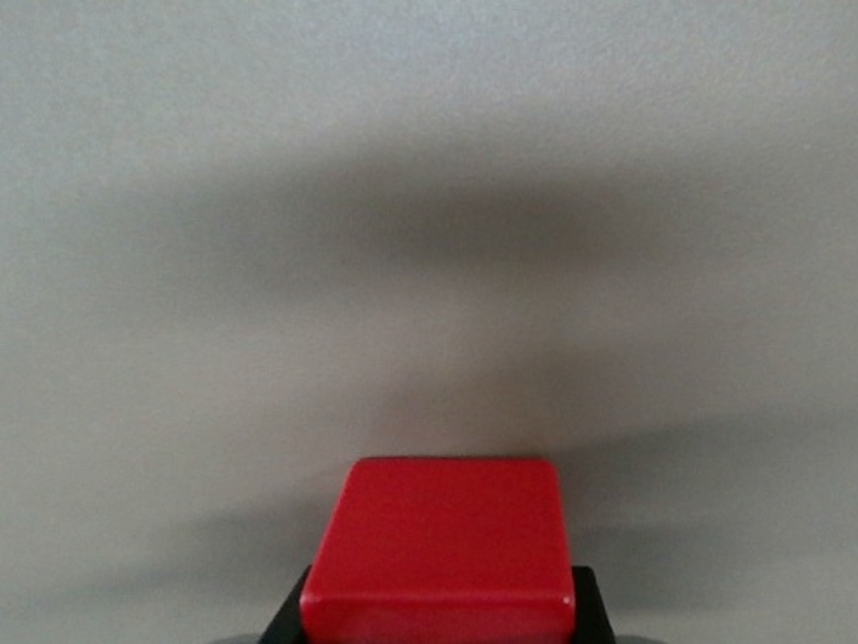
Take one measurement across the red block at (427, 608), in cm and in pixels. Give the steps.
Physical size ≈ 5.0 cm
Endpoints: (300, 608), (572, 608)
Apparent size = 572 - 300 = 272 px
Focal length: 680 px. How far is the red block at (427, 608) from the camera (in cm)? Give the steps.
Depth = focal length · physical size / apparent size = 680 · 5.0 / 272 = 12.5 cm
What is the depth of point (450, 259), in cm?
15.1
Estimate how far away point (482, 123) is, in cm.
13.9
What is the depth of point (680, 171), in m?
0.144
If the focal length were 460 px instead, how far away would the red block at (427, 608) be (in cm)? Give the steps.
Depth = focal length · physical size / apparent size = 460 · 5.0 / 272 = 8.5 cm
